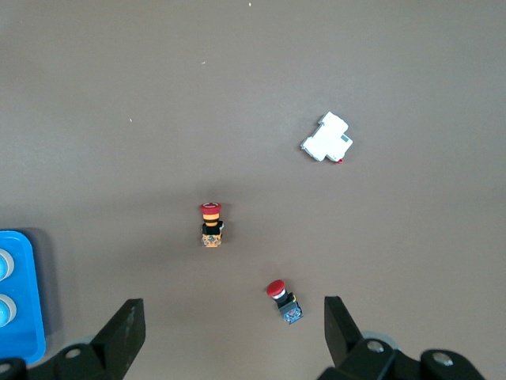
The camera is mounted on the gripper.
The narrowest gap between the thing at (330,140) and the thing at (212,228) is 176 millimetres.
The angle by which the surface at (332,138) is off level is 0 deg.
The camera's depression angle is 82 deg.
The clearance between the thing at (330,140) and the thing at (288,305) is 236 millimetres.
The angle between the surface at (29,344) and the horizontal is 43 deg.
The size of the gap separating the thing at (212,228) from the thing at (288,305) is 124 millimetres.
